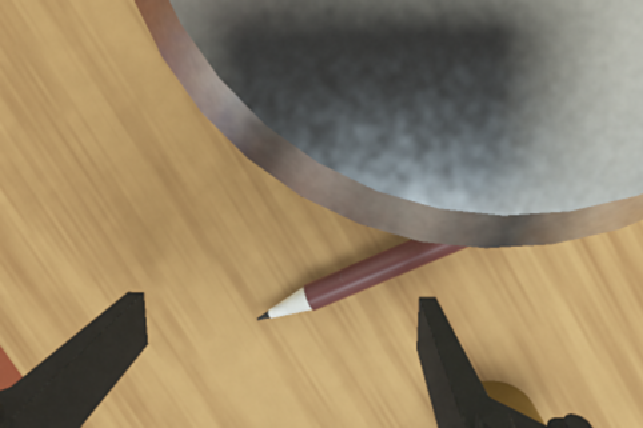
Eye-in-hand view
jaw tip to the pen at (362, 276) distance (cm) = 3.3
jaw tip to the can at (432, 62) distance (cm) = 12.2
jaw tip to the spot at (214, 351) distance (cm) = 5.2
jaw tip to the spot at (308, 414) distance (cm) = 6.2
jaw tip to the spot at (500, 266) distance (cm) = 8.5
